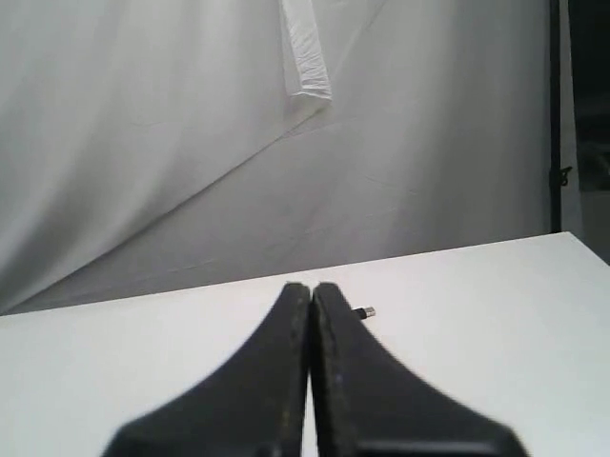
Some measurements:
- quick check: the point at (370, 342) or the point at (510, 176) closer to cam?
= point at (370, 342)
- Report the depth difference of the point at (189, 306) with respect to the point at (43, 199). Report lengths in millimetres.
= -429
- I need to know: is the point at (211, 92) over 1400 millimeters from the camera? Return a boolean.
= false
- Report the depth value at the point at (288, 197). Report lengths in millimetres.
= 1097
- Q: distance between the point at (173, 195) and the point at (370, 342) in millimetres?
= 1072
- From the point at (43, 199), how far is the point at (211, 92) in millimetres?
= 466
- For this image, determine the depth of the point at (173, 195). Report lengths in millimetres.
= 1107
